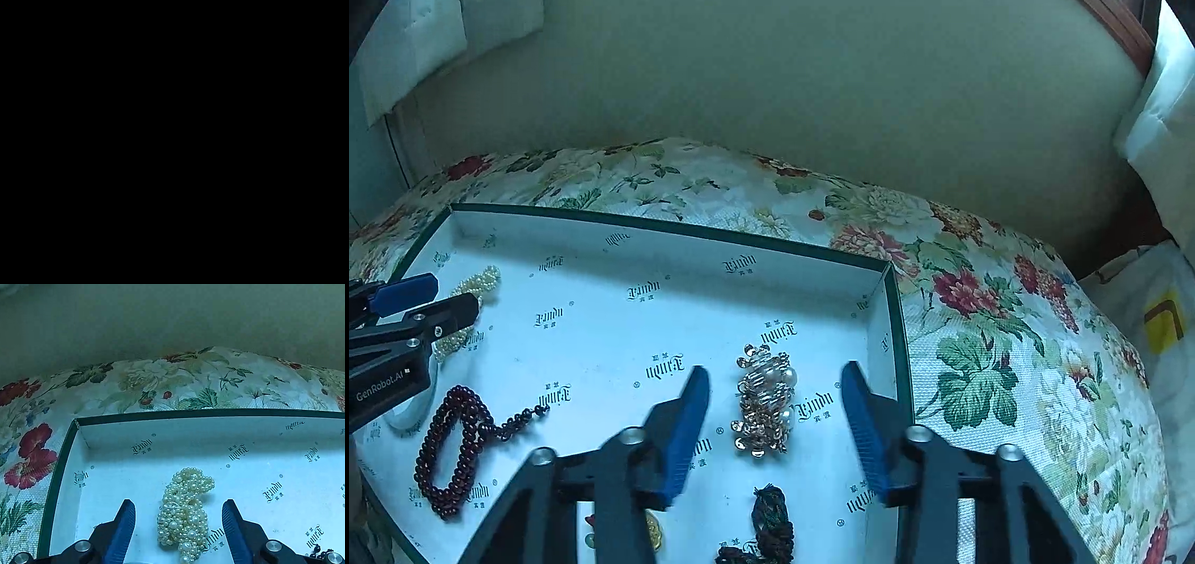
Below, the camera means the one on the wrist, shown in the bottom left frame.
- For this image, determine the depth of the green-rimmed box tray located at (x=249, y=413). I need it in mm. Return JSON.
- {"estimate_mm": 155}
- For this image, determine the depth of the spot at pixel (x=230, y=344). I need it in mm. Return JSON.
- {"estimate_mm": 357}
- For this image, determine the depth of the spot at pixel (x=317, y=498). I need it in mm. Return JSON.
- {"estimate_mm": 133}
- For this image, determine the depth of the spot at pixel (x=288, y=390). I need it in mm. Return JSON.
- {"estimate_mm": 229}
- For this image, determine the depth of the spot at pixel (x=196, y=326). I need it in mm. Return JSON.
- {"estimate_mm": 331}
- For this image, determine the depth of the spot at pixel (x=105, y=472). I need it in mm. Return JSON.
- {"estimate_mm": 158}
